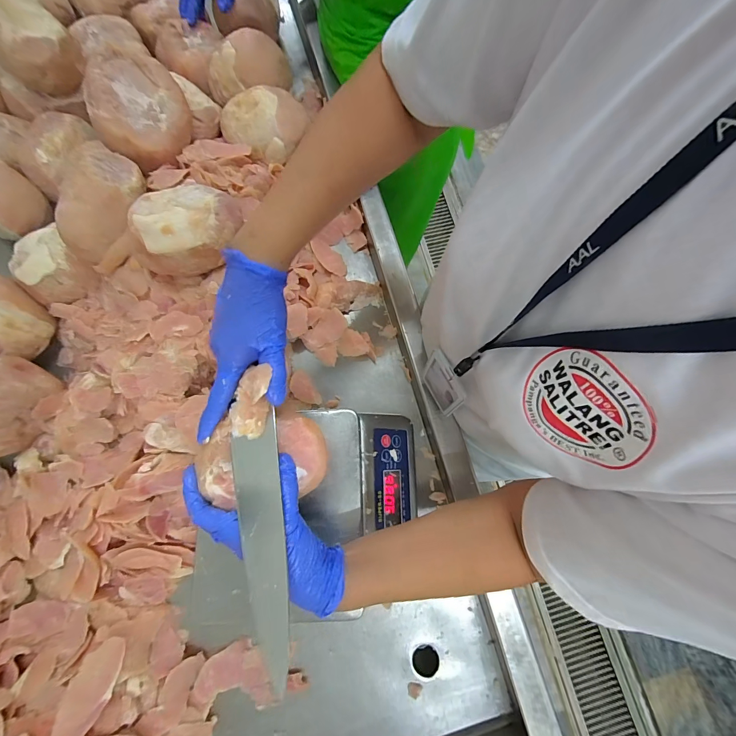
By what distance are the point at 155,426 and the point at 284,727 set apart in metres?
0.416

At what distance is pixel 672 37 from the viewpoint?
0.143 meters

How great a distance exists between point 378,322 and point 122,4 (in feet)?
2.712

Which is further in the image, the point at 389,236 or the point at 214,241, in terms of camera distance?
the point at 389,236

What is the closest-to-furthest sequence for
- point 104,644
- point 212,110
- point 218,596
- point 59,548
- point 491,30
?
point 491,30, point 218,596, point 104,644, point 59,548, point 212,110

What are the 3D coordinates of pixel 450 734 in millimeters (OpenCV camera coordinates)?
(101, 452, 426)

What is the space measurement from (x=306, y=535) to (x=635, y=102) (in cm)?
34.8

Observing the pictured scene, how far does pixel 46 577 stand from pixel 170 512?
175 millimetres

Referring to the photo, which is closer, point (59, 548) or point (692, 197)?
point (692, 197)

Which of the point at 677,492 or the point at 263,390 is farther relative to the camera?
the point at 263,390

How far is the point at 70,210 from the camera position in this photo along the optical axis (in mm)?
456

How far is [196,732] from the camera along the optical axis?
0.417 m

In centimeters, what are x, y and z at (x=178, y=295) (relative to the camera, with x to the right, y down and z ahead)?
(-27.2, -10.3, 49.3)

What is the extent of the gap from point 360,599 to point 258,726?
309 mm

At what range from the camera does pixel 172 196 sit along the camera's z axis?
462 mm

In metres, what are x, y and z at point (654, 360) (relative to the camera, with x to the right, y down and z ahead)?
(0.141, -0.004, 0.169)

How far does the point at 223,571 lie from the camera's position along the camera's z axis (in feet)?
1.243

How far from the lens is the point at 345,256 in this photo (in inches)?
23.45

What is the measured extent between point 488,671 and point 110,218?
784 mm

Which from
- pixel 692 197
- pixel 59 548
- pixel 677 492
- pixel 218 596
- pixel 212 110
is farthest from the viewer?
pixel 212 110

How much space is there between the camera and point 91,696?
0.384 meters

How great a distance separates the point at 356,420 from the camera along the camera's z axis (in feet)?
1.372

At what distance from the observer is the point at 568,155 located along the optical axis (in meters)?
0.187
